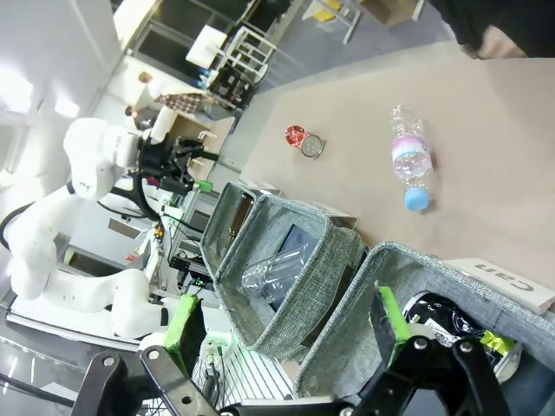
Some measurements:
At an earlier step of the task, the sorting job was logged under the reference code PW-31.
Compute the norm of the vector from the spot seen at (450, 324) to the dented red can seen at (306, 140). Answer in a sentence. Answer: That's roughly 52.0 cm.
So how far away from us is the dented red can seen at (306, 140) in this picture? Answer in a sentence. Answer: Its depth is about 68.8 cm.
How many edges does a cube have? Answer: Twelve edges
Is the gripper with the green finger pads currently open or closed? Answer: It is open.
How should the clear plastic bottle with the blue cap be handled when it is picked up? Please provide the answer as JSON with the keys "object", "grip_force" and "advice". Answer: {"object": "clear plastic bottle with blue cap", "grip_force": "gentle", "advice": "Grasp it around the middle of the body and avoid squeezing hard, as the thin plastic deforms easily."}
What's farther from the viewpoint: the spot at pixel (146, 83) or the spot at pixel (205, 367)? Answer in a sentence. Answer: The spot at pixel (146, 83) is further away.
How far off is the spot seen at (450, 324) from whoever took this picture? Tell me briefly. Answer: Depth: 25.5 cm.
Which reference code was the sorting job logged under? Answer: PW-31
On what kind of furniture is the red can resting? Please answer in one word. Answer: Table
